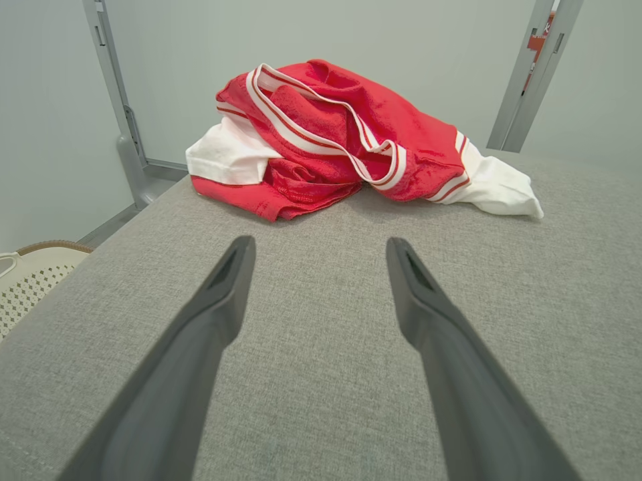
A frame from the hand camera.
In this image, the depth of the garment @ (344, 133) is roughly 30.1 cm.
The range from the camera to the point at (122, 19) is 77.8 cm.
The nearer to the camera, of the point at (288, 81) and the point at (97, 105), is the point at (288, 81).
The point at (259, 435) is at a depth of 16.9 cm.
The image puts the point at (85, 292) at a depth of 23.1 cm.
